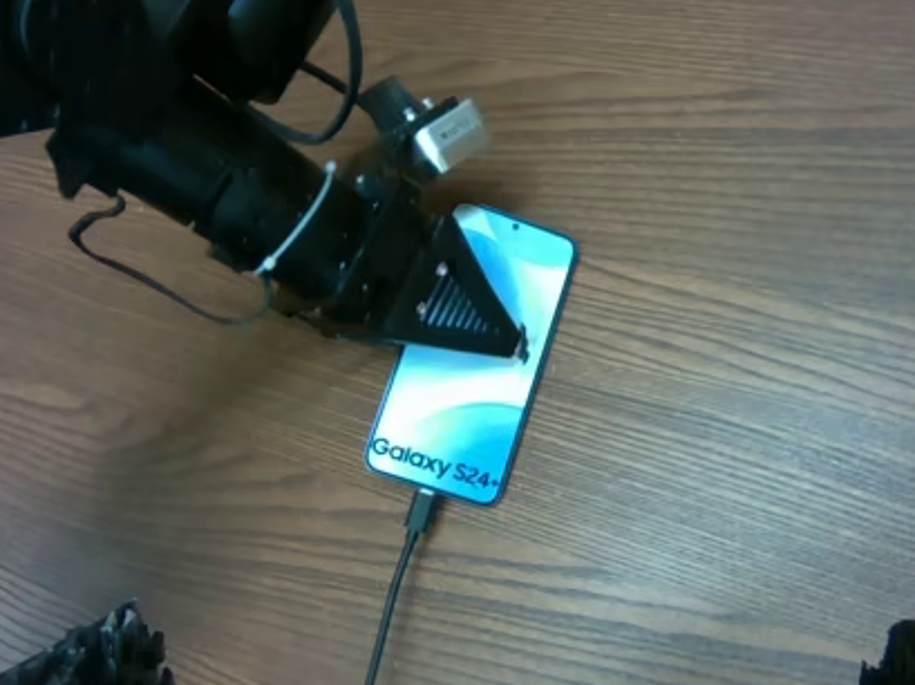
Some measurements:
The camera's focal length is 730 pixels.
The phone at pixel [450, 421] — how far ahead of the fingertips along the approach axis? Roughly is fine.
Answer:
0.29 m
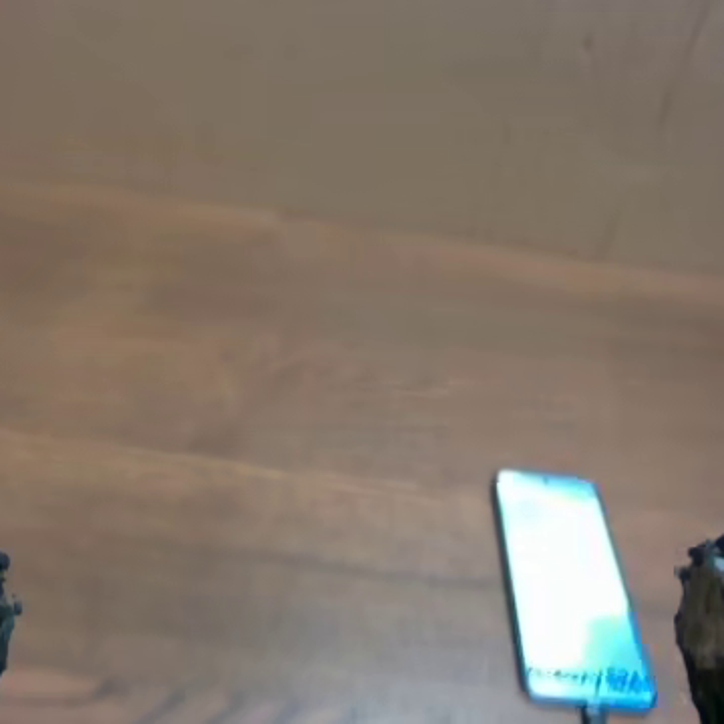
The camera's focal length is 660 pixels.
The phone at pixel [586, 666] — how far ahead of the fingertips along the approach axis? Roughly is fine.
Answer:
0.19 m
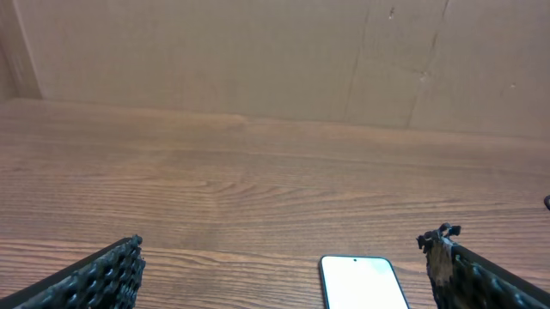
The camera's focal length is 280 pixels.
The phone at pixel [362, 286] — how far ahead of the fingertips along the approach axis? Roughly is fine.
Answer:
0.11 m
